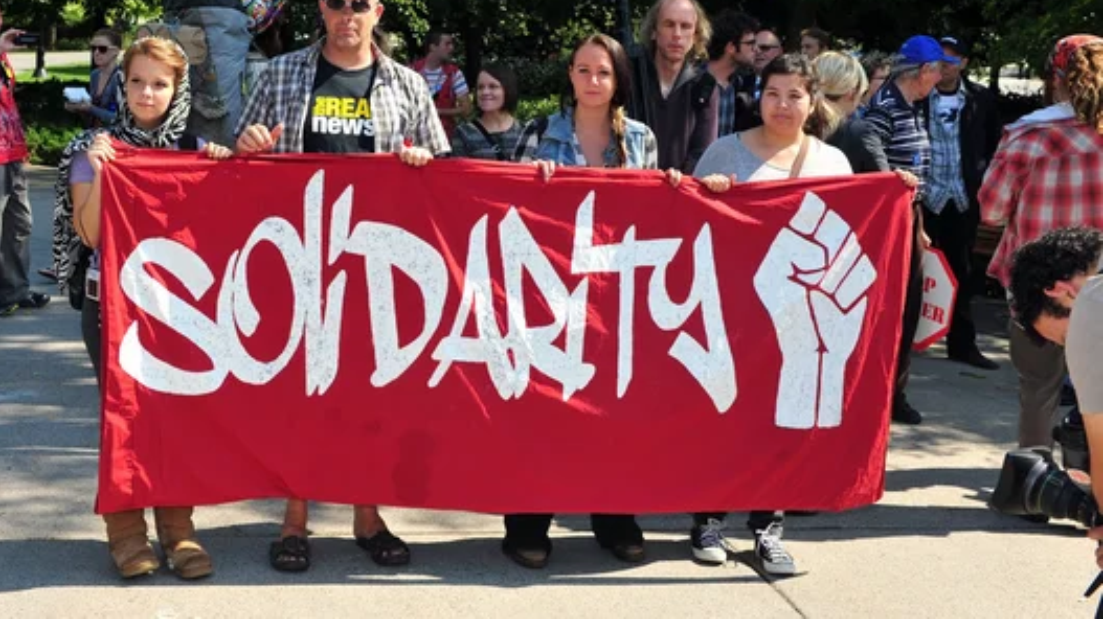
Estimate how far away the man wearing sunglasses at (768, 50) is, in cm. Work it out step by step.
Edge pixels: (765, 28), (761, 71)
Real span ≈ 21.1 cm
Span in the image = √((765 − 761)² + (71 − 28)²) = 43 px
Focal length ≈ 1450 px
Depth = focal length × real span / span in the image = 1450 × 21.1 / 43 = 711.5 cm
